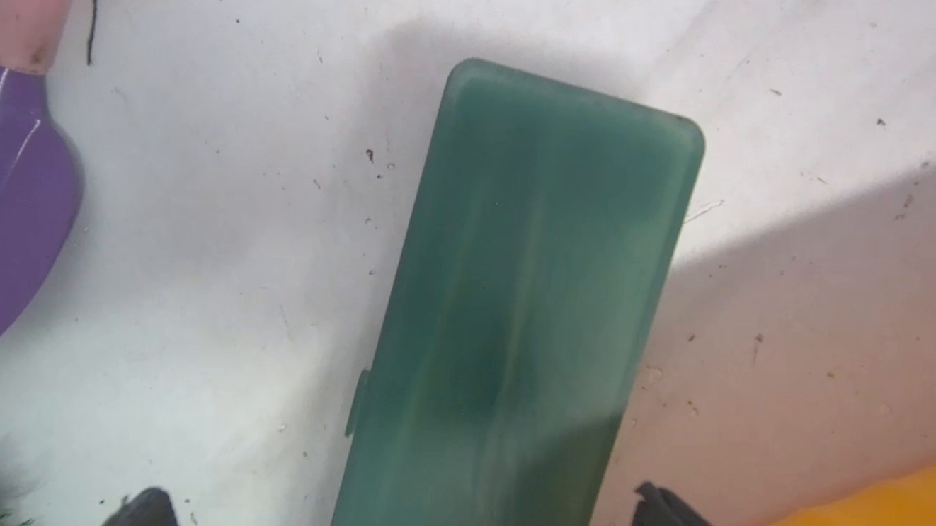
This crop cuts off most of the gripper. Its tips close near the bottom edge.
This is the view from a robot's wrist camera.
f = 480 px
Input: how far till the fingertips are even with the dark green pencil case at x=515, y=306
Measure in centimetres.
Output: Roughly 4.3 centimetres ahead of the tips.
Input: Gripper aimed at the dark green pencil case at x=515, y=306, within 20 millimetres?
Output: no
